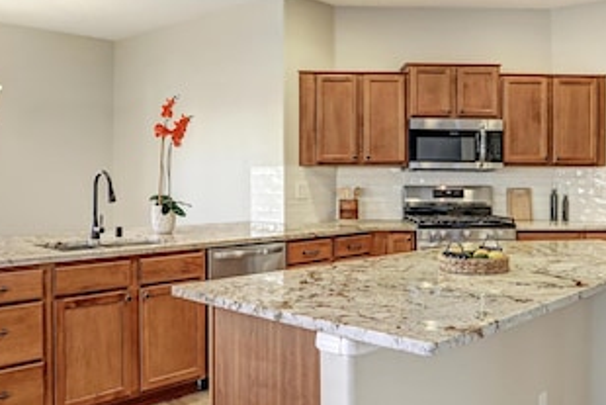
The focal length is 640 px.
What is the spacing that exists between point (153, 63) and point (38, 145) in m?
1.40

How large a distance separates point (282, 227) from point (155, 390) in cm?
157

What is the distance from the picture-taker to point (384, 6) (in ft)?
17.7

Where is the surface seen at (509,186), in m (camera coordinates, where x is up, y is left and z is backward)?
(0.14, -1.80, -5.54)

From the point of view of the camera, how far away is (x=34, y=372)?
3.16 m

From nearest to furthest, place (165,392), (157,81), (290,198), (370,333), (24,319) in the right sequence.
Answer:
(370,333) < (24,319) < (165,392) < (290,198) < (157,81)

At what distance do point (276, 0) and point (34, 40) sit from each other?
9.05 ft

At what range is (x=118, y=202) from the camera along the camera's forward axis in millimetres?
6690

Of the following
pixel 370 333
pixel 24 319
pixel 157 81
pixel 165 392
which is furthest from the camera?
pixel 157 81

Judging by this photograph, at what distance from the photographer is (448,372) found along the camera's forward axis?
2.10 meters

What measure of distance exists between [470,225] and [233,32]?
8.36ft

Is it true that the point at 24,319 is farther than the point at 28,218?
No

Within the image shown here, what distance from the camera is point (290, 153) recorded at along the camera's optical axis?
16.7 ft

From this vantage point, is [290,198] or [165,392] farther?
[290,198]

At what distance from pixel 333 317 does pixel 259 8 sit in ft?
12.9

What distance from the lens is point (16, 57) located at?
6.18 meters

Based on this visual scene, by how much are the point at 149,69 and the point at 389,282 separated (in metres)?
4.75

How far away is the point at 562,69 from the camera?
17.9 feet

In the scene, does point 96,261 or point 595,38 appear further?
point 595,38

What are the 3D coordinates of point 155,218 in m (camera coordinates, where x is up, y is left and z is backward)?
(-0.09, 0.93, -4.06)

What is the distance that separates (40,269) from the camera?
10.4 feet

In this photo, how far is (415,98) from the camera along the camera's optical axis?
200 inches

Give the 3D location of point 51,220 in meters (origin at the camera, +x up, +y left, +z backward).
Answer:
(-0.17, 2.53, -6.53)
